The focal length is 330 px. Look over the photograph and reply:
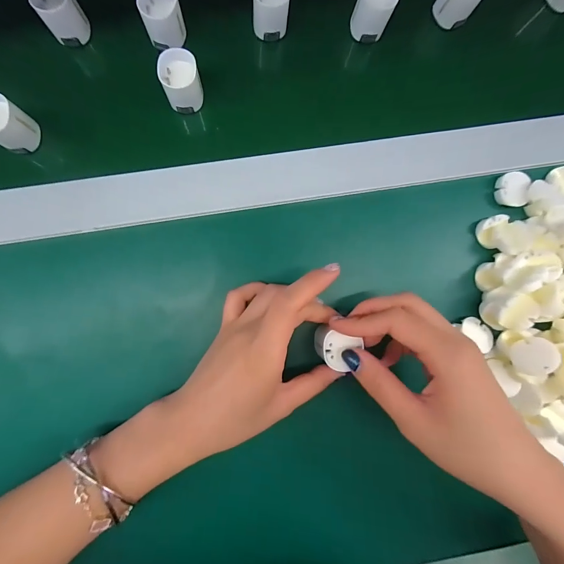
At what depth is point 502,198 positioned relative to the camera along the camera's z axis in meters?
0.270

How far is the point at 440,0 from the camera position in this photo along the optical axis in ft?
0.907

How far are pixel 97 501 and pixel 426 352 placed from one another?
215 millimetres

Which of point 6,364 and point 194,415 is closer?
point 194,415

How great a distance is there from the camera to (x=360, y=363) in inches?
8.41

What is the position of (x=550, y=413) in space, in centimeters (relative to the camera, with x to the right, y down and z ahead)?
(19.6, 9.6, 25.3)

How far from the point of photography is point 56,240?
247 millimetres

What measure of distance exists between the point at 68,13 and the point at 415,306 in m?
0.328

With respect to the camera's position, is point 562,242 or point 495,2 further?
point 495,2

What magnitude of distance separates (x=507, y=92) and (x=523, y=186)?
136mm

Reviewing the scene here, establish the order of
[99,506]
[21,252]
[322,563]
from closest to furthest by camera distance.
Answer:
[99,506], [21,252], [322,563]

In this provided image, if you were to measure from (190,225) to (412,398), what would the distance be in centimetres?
19.7

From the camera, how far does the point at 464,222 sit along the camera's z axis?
0.917ft

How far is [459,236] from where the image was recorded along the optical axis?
0.916ft

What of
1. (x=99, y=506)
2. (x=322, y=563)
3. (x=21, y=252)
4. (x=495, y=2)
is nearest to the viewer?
(x=99, y=506)

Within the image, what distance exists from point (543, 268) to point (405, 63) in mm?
234

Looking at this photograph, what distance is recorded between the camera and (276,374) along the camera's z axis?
20.4 centimetres

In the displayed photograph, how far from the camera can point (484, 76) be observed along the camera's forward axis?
33.2cm

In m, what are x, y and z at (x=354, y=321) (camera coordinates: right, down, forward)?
(0.046, 0.025, 0.215)

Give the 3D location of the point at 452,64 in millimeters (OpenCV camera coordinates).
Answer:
(170, -217, 329)

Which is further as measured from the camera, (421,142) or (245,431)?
(421,142)

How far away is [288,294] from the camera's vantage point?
197 millimetres

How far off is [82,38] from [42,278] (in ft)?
0.643
